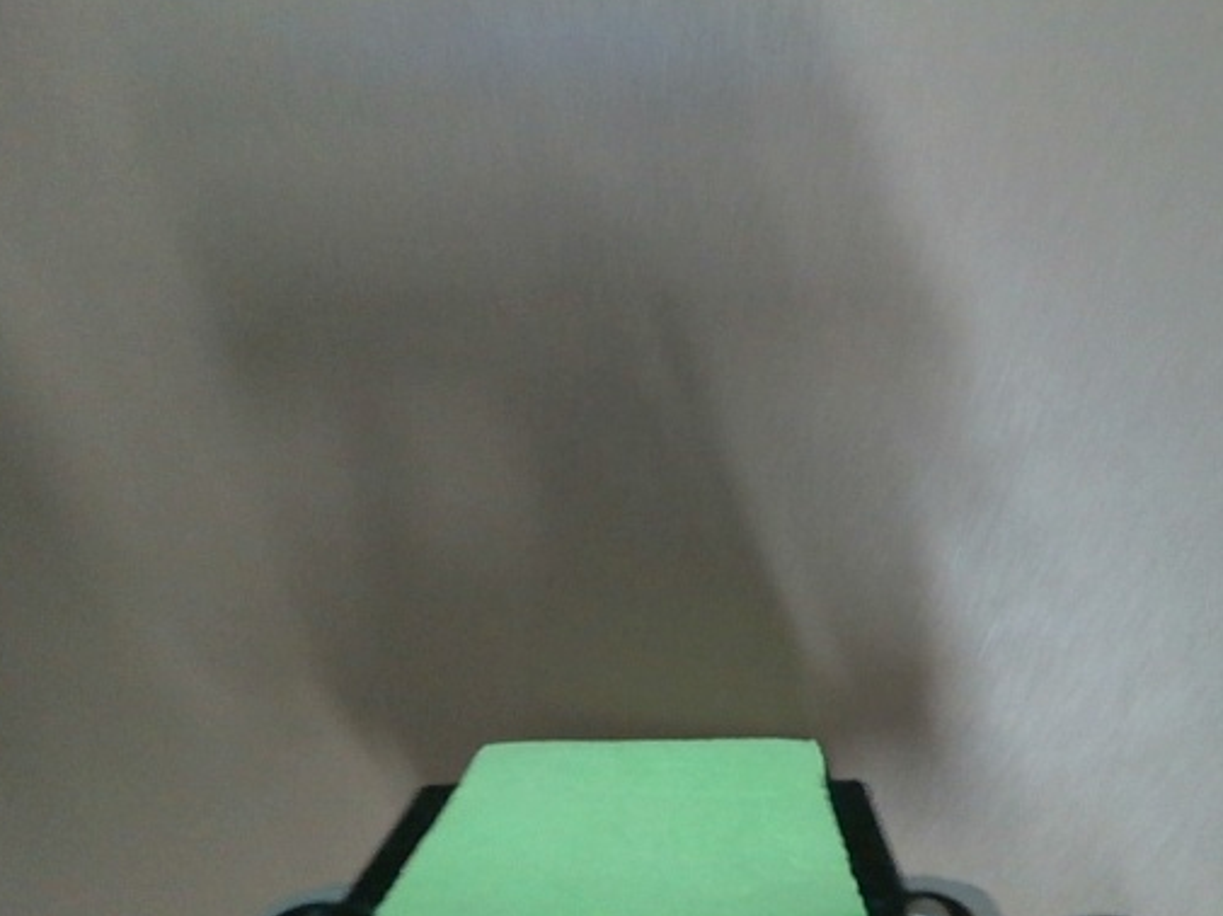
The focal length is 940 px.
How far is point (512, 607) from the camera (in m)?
0.169
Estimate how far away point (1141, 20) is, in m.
0.149
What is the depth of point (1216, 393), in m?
0.154
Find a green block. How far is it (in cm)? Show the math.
Pixel: (606, 897)
Endpoints: (388, 896), (858, 896)
Apparent size = 858 - 388 = 470 px
Actual size: about 5.8 cm
Distance from the camera = focal length * actual size / apparent size = 940 * 5.8 / 470 = 11.6 cm
